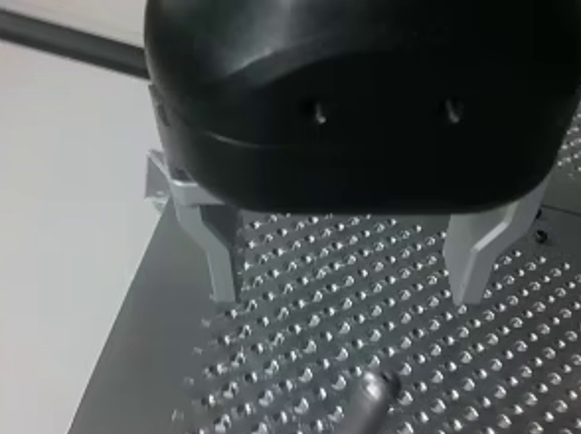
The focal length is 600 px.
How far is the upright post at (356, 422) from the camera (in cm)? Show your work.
True span ≈ 1.0 cm
Edges: (344, 416), (375, 433)
Apparent span = sqrt((375 - 344)^2 + (433 - 416)^2) = 35 px
Distance from the camera = focal length * true span / apparent span = 600 * 1.0 / 35 = 17.1 cm
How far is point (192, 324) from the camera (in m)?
0.353
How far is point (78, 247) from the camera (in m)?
0.380
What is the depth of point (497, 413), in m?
0.358
